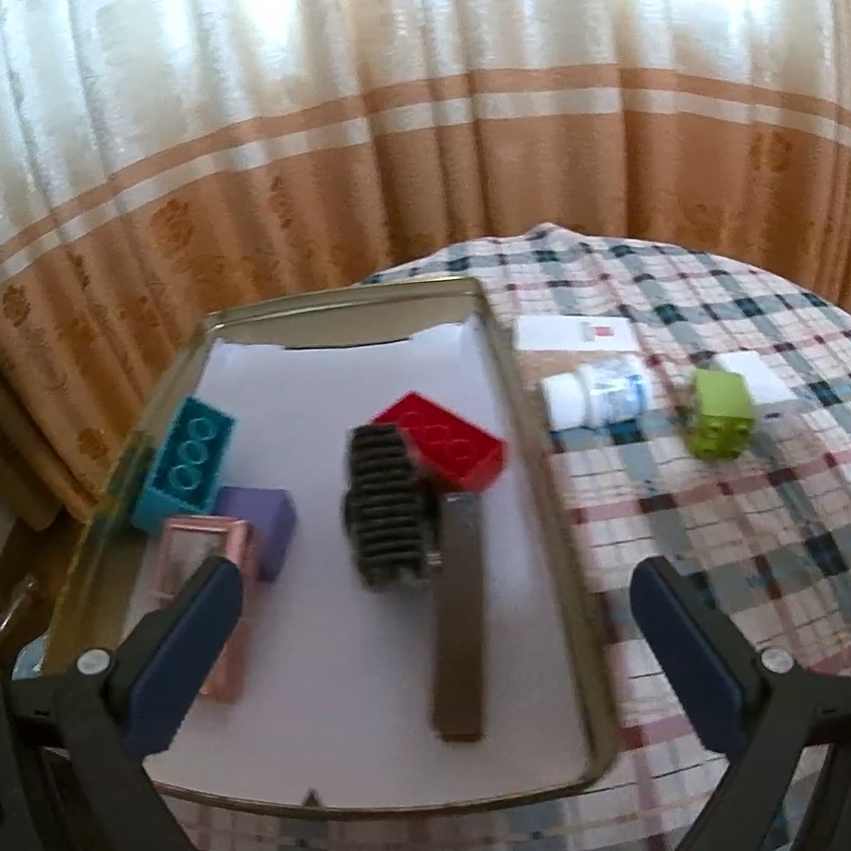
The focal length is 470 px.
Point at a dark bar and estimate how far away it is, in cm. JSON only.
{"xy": [460, 609], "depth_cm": 15.2}
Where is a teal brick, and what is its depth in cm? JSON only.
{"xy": [186, 463], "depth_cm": 19.7}
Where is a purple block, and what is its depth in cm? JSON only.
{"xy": [260, 525], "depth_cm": 19.3}
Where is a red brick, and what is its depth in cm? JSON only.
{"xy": [449, 444], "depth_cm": 21.7}
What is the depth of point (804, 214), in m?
0.540
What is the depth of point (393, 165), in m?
0.536
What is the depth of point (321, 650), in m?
0.167
